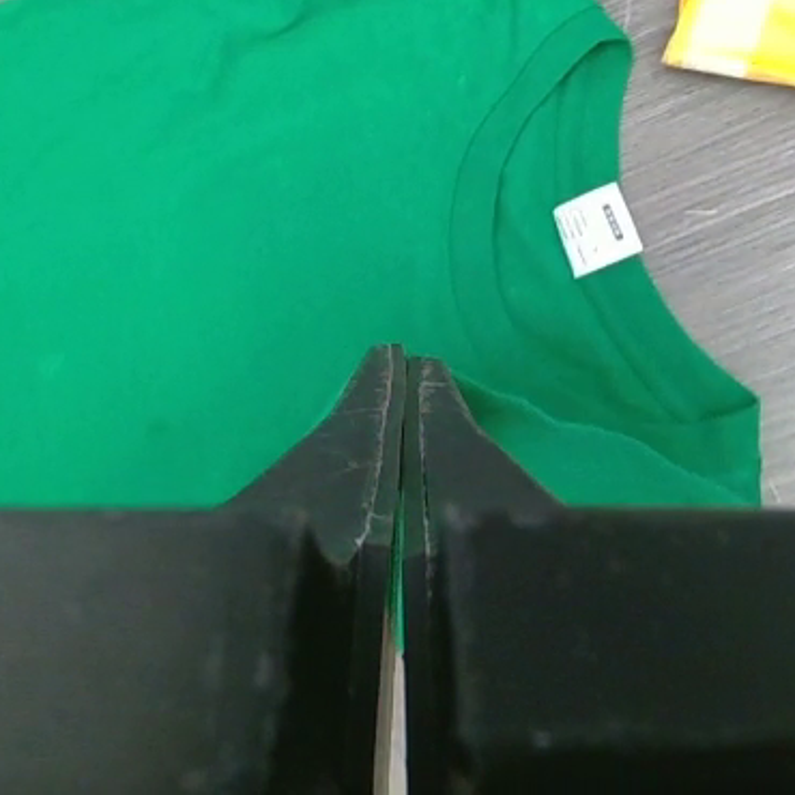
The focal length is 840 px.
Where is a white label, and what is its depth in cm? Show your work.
Location: (596, 226)
Edge pixels: (582, 194), (610, 264)
Size in the image = √((610 - 582)² + (264 - 194)²) = 75 px
Real size ≈ 3.2 cm
Distance from the camera = focal length · real size / size in the image = 840 · 3.2 / 75 = 35.8 cm
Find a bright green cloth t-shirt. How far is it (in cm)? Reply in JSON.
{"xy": [76, 241], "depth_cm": 41.8}
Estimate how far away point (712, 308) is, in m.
0.339
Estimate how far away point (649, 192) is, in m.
0.355
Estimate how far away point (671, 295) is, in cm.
34.4
